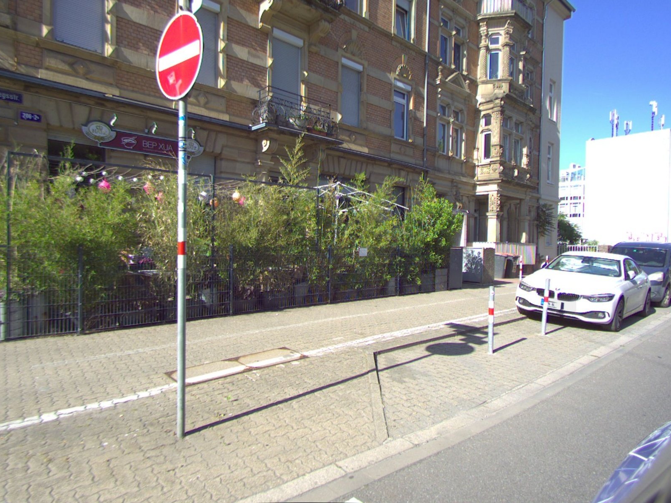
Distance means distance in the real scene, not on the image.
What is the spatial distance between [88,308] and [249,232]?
9.93 ft

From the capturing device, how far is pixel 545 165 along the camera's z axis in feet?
83.4

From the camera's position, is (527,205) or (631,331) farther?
(527,205)

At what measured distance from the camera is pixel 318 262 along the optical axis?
926 cm

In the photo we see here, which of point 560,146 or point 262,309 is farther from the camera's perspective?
point 560,146

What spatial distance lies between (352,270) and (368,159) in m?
5.88

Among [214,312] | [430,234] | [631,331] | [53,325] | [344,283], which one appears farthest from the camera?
[430,234]

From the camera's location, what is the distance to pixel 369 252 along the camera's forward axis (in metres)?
10.5

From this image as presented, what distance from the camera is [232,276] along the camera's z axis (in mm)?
7645

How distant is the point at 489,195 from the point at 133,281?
18.0m

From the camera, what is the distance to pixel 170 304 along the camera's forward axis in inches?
269

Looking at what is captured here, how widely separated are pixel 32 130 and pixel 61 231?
3632mm

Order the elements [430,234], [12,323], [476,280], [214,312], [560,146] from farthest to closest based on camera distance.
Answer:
[560,146], [476,280], [430,234], [214,312], [12,323]

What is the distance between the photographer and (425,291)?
39.5 feet

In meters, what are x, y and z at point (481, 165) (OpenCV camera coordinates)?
(6.85, -3.90, 20.09)

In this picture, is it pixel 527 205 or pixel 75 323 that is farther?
pixel 527 205

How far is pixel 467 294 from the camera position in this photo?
1175cm

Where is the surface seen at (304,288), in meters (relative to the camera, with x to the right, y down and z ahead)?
(-0.68, 0.77, 9.03)

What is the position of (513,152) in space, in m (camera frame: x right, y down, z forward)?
(8.46, -4.56, 20.45)

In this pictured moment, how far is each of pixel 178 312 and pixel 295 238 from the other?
9.84ft

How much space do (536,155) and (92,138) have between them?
2339cm

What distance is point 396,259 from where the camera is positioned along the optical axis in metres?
11.1

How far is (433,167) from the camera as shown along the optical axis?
58.2ft
